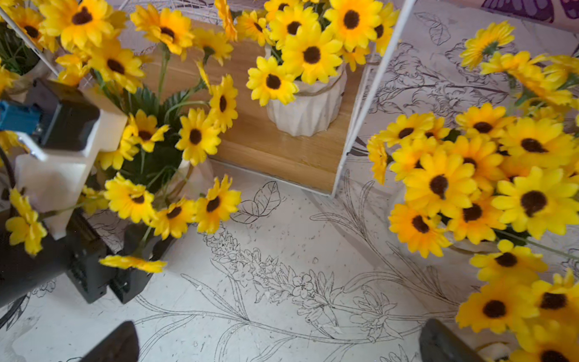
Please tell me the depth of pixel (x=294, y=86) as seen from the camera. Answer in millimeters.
210 mm
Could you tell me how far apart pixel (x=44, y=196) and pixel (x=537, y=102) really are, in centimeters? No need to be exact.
33 cm
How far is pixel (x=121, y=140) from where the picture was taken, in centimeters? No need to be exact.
19 cm
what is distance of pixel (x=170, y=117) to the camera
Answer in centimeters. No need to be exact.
22 cm
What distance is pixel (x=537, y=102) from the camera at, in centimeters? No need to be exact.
20 cm
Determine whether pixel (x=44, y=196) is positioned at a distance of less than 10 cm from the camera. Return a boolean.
False
